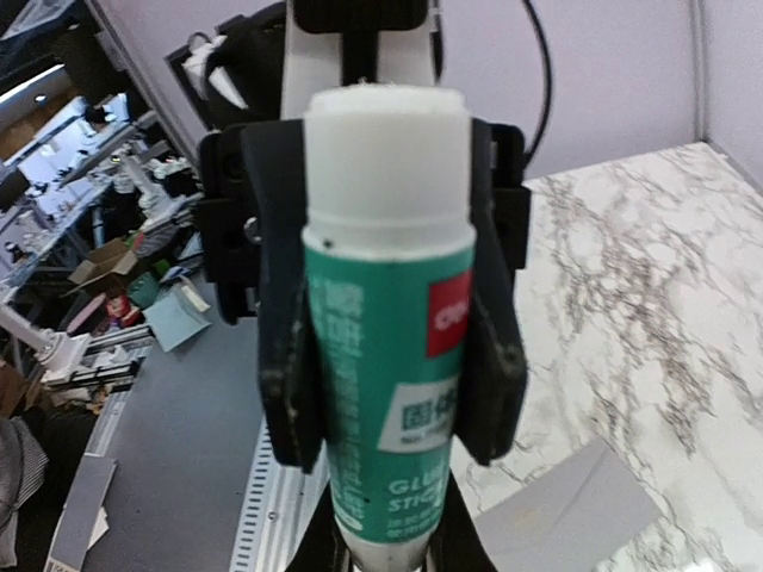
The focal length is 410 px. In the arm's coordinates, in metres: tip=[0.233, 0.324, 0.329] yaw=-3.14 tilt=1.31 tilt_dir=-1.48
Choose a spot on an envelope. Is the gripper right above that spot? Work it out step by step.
Envelope: at (576, 515)
Where the gripper would land: below the picture
Offset right in the picture ≈ 0.090 m
Offset up in the picture ≈ 0.052 m
Picture right, in the arm's axes = (cos(yaw), sin(yaw)) = (cos(-3.14), sin(-3.14)) = (-1.000, -0.002)
Picture up, in the arm's axes = (-sin(yaw), cos(yaw)) = (0.002, -1.000)
Move = offset right * picture right + offset up * picture up = 0.090 * (-1.000, -0.002) + 0.052 * (0.002, -1.000) = (-0.090, -0.052) m
Goal = tip + move = (0.233, 0.324) + (-0.090, -0.052) = (0.143, 0.272) m
Length of the move = sqrt((-0.090)^2 + (-0.052)^2) = 0.104 m
Lined up (within 0.02 m)? 0.104 >= 0.02, so no
